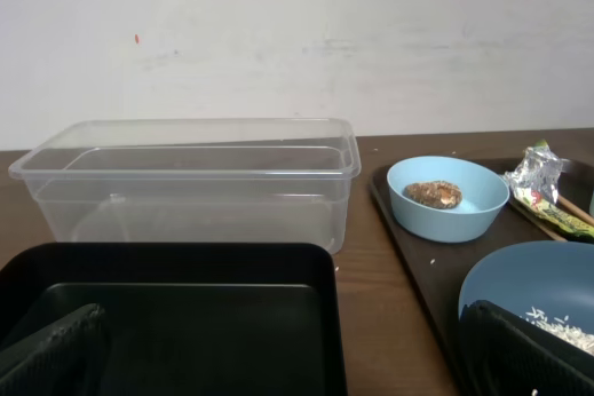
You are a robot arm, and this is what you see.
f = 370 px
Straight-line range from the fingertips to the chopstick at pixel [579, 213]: 44.2 centimetres.
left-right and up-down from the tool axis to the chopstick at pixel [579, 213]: Right 31.9 centimetres; down 12.7 centimetres.
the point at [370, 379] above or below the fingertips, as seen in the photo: Below.
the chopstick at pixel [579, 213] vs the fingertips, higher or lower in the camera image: Higher.
